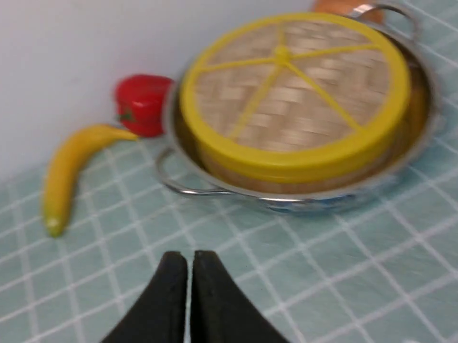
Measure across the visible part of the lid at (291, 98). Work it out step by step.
True span ~ 20.4 cm
Endpoints: (183, 112), (409, 83)
Apparent span = sqrt((409 - 183)**2 + (112 - 83)**2) = 228 px
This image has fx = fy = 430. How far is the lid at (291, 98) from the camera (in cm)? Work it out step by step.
Distance = focal length * true span / apparent span = 430 * 20.4 / 228 = 38.5 cm
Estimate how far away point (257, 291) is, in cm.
39.4
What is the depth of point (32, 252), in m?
0.505
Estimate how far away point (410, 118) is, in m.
0.400
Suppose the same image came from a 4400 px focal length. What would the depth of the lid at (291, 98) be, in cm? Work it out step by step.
Distance = focal length * true span / apparent span = 4400 * 20.4 / 228 = 393.7 cm
